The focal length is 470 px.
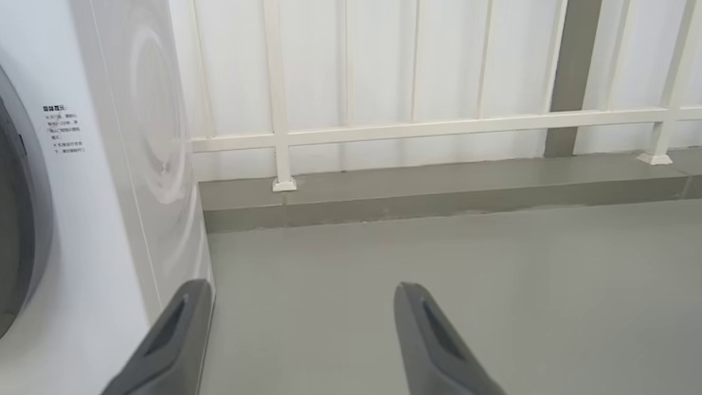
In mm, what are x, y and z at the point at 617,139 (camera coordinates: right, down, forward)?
(810, -177, 1550)

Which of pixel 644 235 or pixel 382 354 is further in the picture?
pixel 644 235

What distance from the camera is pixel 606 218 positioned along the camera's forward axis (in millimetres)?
1299

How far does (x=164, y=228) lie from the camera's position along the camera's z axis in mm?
586

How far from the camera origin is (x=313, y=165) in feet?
4.789

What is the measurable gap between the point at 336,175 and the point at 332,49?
0.379m

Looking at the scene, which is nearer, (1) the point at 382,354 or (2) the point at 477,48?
(1) the point at 382,354

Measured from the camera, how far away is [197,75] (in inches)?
47.96

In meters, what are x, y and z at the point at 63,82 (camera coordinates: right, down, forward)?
(-0.255, -0.103, 0.388)

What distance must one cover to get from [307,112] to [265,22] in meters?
0.281

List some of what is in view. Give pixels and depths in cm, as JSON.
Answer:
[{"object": "white railing", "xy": [422, 21], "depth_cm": 125.4}]

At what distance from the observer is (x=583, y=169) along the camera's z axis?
147.4 centimetres

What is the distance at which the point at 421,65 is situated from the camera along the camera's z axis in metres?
1.301

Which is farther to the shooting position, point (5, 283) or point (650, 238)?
point (650, 238)

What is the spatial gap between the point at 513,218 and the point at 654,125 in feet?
1.775

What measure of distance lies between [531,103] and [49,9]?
4.373 feet

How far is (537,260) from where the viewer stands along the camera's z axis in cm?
110.5

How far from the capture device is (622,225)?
1.252 metres
